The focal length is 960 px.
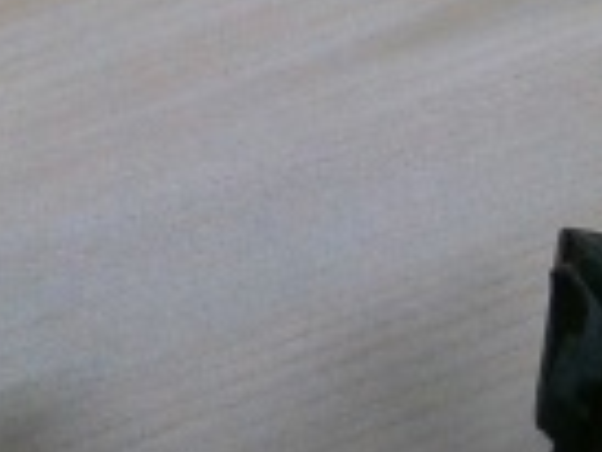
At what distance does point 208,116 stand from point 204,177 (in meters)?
0.01

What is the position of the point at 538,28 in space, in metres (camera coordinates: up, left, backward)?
(0.032, -0.038, -0.164)

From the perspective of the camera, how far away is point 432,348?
0.14 m

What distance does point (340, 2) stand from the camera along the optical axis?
0.529 ft

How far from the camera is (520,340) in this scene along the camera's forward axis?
0.454 feet

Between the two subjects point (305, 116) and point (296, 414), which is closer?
point (296, 414)

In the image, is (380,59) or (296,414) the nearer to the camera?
(296,414)

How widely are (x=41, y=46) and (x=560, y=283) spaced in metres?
0.09

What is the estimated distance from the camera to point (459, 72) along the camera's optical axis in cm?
15.8

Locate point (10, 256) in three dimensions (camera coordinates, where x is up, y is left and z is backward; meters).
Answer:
(-0.004, 0.042, -0.134)

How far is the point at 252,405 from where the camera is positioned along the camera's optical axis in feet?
0.43

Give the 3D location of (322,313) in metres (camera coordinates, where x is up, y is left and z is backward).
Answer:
(-0.013, -0.003, -0.137)

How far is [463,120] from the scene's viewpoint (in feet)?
0.50

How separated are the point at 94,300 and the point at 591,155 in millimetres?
79

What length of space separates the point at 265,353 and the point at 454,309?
0.03m

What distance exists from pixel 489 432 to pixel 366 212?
1.41 inches

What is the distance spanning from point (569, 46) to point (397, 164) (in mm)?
38

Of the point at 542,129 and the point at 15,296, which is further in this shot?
the point at 542,129

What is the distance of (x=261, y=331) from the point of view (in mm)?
134

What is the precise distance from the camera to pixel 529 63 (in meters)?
0.16

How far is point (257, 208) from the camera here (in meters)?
0.14
